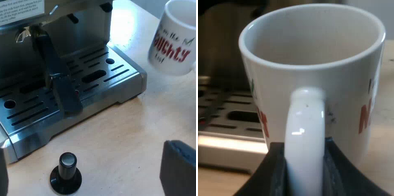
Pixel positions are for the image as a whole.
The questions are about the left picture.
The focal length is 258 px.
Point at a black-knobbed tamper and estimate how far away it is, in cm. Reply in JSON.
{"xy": [66, 174], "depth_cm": 36.6}
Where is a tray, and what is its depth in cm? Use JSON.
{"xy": [29, 109], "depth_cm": 42.0}
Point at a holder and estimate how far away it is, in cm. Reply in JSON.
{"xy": [58, 83], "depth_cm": 27.1}
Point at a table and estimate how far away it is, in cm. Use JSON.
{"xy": [128, 132], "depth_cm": 47.8}
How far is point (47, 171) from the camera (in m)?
0.41
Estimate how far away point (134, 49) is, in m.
0.65
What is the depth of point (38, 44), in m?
0.31
